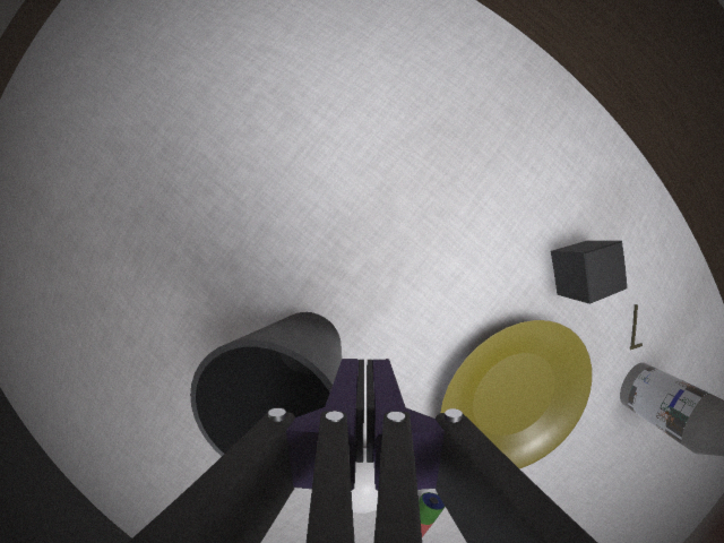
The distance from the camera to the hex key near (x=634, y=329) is 232 millimeters.
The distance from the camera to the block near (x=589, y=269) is 185 millimeters.
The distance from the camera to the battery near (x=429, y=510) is 227 millimeters.
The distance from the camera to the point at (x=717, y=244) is 1039 millimeters.
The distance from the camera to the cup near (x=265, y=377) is 205 millimeters.
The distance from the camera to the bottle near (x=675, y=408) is 161 millimeters.
